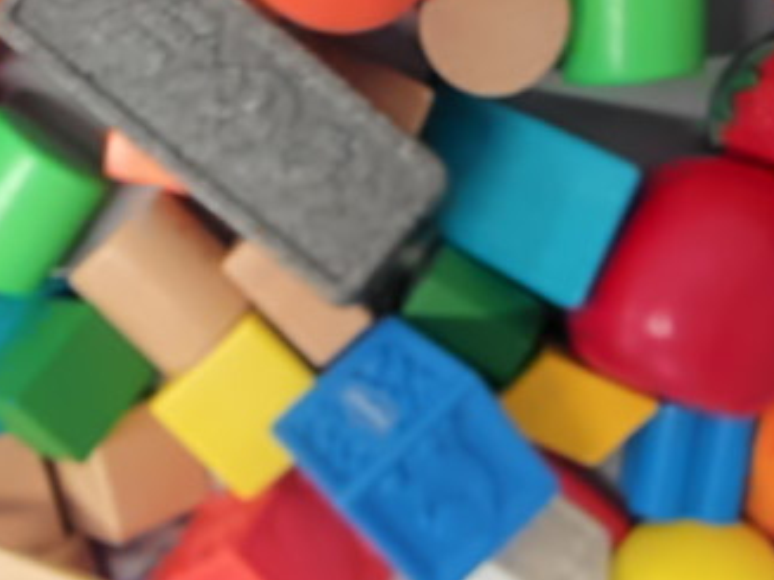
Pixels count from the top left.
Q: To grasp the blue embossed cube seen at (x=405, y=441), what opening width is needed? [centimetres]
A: 5.4
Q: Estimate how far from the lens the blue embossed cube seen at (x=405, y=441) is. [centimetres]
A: 34.0
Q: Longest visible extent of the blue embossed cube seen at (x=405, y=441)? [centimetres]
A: 7.6
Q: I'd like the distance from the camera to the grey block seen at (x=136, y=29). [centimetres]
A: 33.4
